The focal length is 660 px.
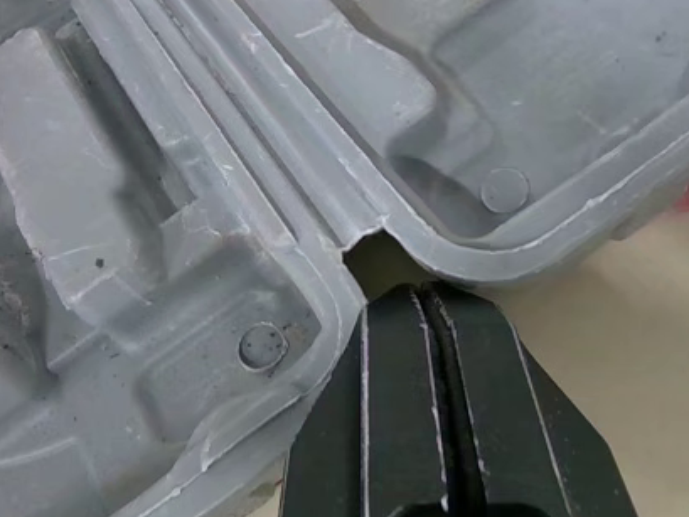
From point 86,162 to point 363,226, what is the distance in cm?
5.1

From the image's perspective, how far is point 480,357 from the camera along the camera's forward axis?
0.074 metres

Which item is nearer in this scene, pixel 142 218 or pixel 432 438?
pixel 432 438

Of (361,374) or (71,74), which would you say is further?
(71,74)

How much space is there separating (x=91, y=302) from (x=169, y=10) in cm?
5.5

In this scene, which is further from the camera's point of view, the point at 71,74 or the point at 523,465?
the point at 71,74

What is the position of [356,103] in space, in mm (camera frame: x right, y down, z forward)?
(2, -25, 107)

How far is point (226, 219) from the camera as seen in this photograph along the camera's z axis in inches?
4.16

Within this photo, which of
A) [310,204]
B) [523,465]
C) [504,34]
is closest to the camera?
[523,465]

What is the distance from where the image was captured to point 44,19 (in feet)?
0.499

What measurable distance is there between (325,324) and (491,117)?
0.168 ft

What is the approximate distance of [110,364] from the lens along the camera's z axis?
0.367 feet

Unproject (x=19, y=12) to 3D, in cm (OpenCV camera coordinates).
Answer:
(-7.5, -5.7, 15.4)

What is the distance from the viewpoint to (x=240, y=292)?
0.361 feet

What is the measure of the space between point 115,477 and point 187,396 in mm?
17

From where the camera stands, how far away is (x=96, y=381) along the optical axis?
0.112 meters

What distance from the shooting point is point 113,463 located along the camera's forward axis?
0.351 ft

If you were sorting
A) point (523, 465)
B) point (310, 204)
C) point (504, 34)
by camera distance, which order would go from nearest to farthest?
point (523, 465), point (310, 204), point (504, 34)

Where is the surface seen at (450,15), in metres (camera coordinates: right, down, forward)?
(0.020, -0.046, 0.126)

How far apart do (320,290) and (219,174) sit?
0.027 meters

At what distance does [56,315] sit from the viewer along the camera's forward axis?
117 millimetres

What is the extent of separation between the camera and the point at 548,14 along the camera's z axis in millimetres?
121
